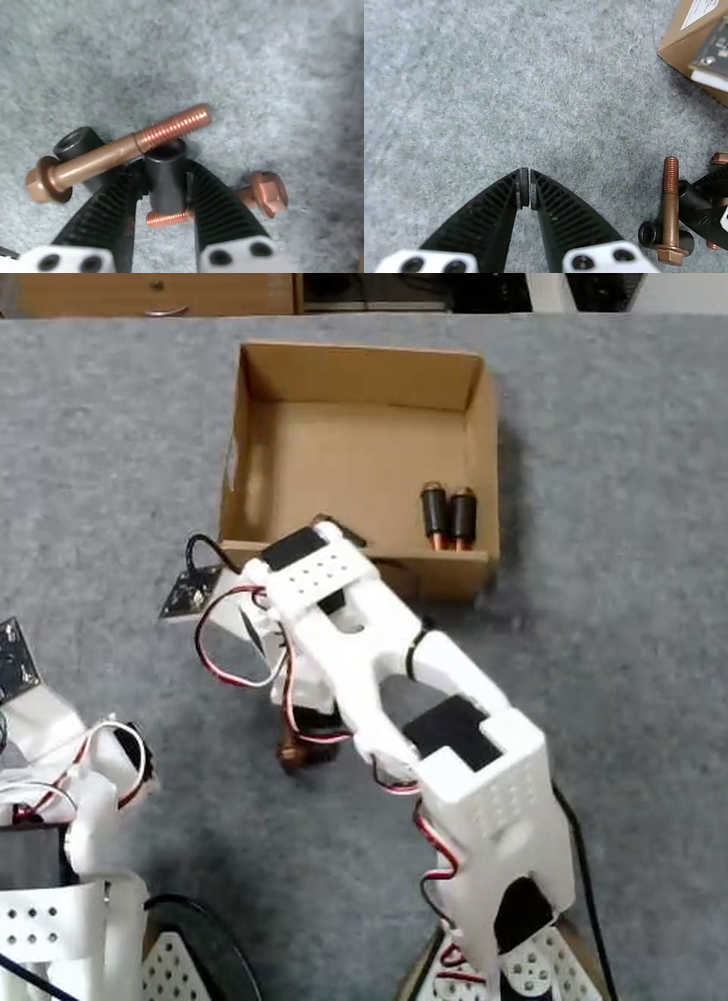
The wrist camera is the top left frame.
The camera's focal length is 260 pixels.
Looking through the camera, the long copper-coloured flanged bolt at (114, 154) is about 9.9 centimeters away.
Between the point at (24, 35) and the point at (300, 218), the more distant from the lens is the point at (300, 218).
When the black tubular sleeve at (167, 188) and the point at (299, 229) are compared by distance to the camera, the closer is the black tubular sleeve at (167, 188).
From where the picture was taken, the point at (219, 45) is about 8.3 centimeters away.
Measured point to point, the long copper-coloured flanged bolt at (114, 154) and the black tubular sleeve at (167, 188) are 2.5 centimeters apart.
